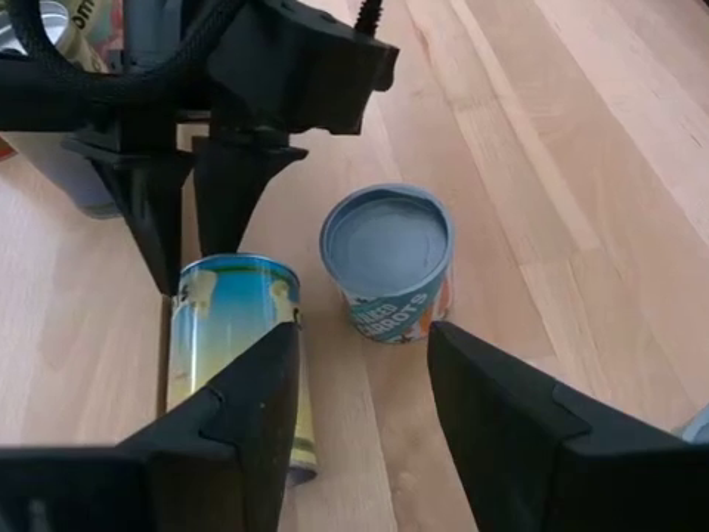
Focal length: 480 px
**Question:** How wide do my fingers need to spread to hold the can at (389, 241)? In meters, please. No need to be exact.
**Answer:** about 0.06 meters

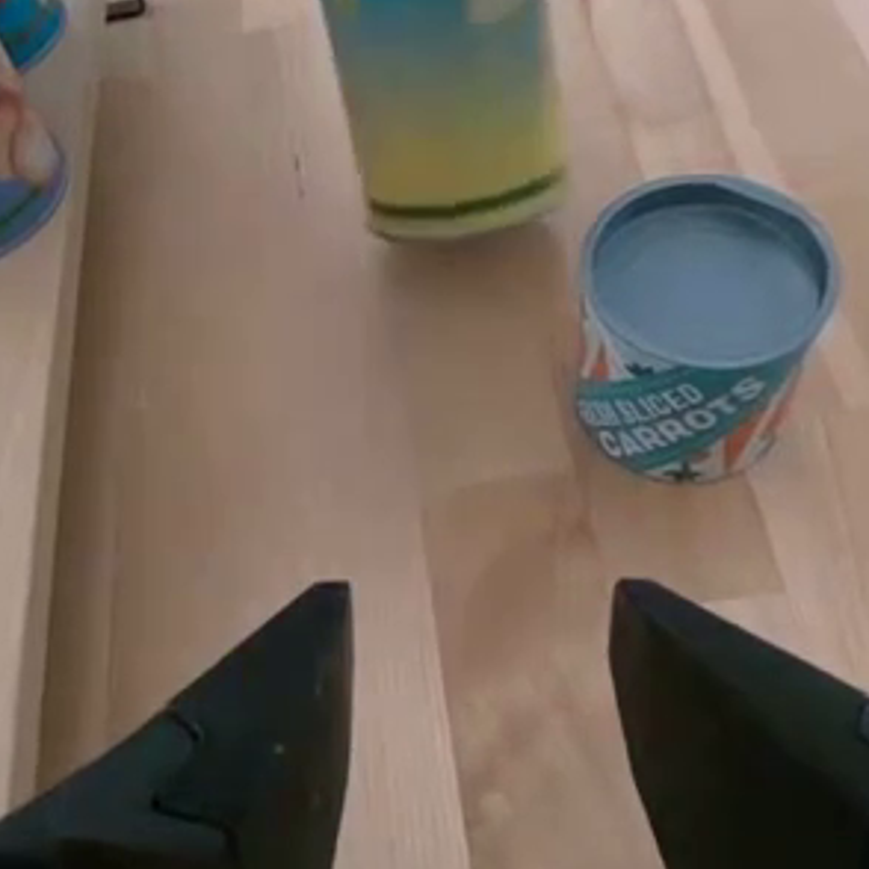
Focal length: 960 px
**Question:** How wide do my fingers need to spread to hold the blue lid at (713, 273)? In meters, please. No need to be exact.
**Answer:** about 0.06 meters

